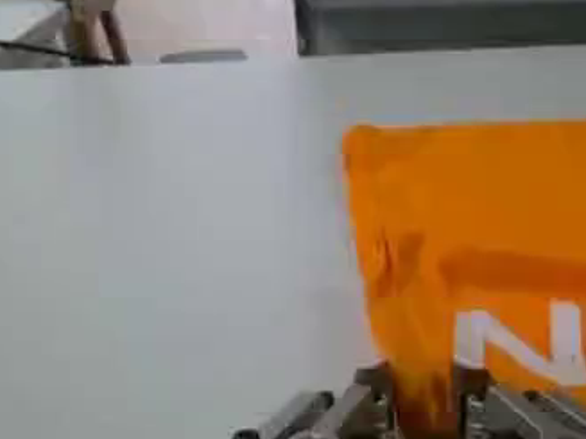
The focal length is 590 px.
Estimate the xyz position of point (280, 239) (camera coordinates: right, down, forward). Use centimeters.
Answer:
(-0.6, 1.2, 35.8)

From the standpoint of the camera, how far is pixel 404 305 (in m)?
0.28

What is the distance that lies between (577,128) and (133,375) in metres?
0.38

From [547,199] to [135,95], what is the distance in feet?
1.31

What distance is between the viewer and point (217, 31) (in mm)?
1910

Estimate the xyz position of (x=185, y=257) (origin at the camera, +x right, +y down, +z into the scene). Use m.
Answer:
(-0.059, 0.022, 0.351)

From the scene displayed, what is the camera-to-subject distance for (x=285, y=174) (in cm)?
42.8

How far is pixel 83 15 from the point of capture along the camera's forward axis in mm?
1339

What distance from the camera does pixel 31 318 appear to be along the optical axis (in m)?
0.32

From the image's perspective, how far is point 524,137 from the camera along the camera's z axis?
0.44 meters

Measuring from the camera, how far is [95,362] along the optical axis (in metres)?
0.28

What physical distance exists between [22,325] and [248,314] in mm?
111

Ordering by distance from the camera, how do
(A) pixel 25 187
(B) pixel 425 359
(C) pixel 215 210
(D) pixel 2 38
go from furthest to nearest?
(D) pixel 2 38
(A) pixel 25 187
(C) pixel 215 210
(B) pixel 425 359

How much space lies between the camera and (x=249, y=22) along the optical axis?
6.182ft

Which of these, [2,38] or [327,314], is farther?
[2,38]

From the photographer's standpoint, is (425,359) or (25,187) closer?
(425,359)

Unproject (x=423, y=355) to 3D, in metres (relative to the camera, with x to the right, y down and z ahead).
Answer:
(0.057, 0.059, 0.251)

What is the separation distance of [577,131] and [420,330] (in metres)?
0.27

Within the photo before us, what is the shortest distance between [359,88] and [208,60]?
124.1 cm

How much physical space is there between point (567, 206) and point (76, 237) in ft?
0.99

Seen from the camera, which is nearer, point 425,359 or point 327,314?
point 425,359

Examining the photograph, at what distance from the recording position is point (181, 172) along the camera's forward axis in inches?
17.49

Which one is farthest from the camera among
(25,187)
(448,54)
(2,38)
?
(2,38)
